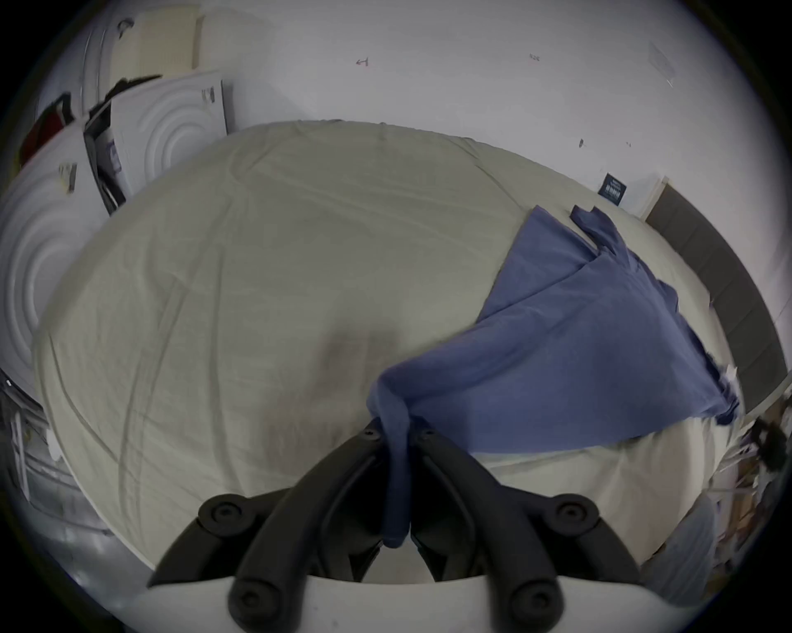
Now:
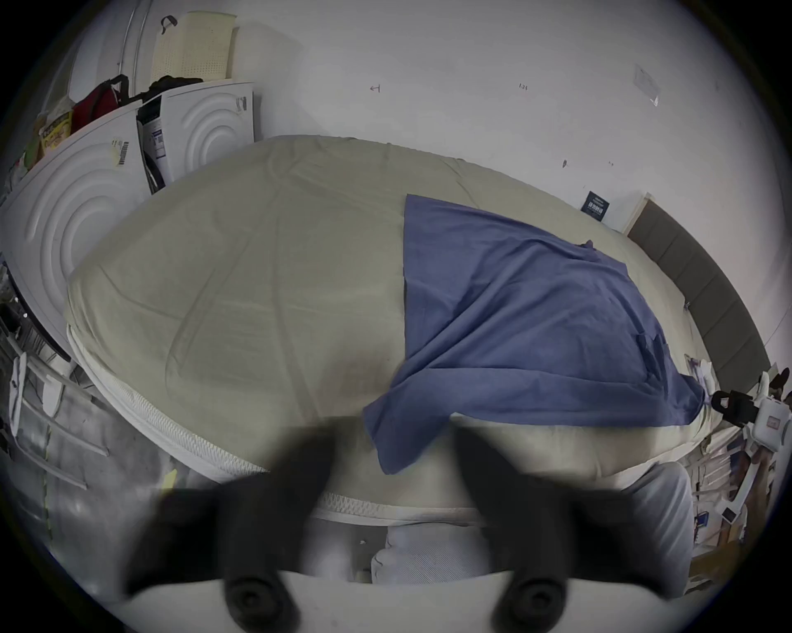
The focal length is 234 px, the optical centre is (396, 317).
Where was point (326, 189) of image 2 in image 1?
[290, 194]
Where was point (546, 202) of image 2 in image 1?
[581, 194]
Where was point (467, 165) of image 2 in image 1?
[483, 146]
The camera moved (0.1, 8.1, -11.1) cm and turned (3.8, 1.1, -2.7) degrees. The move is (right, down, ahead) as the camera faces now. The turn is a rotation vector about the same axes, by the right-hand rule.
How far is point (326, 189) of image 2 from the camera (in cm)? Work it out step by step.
Same point in image 1: (290, 194)
Lens distortion: too large to triangulate
Estimated depth: about 32.3 cm
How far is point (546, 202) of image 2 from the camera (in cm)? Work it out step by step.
Same point in image 1: (581, 194)
Lens distortion: too large to triangulate
Estimated depth: about 46.4 cm
